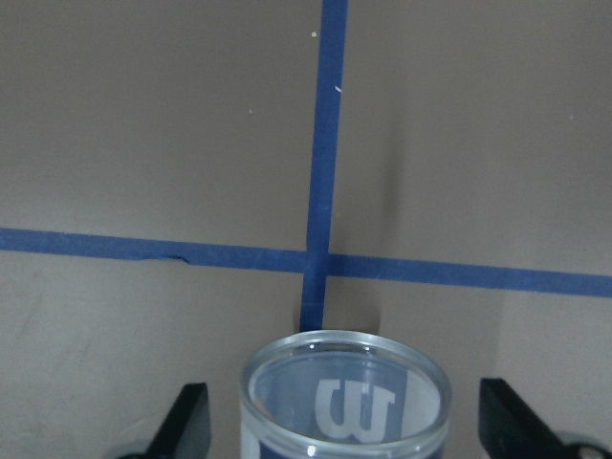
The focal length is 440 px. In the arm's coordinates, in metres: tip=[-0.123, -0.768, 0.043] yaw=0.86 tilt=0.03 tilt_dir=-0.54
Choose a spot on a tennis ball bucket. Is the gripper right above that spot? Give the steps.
Tennis ball bucket: at (328, 394)
Going straight down, the gripper lands at: (335, 350)
Error right in the picture ≈ -0.002 m
Error up in the picture ≈ -0.022 m
Picture right, in the arm's axes = (cos(yaw), sin(yaw)) = (cos(0.86), sin(0.86)) = (0.652, 0.758)
Picture up, in the arm's axes = (-sin(yaw), cos(yaw)) = (-0.758, 0.652)
Move = error right × picture right + error up × picture up = -0.002 × (0.652, 0.758) + (-0.022) × (-0.758, 0.652) = (0.015, -0.016) m
Goal = tip + move = (-0.123, -0.768) + (0.015, -0.016) = (-0.108, -0.784) m
Length of the move = √(0.015² + (-0.016)²) = 0.022 m
Lined up (within 0.02 m)? 0.022 ≥ 0.02, so no
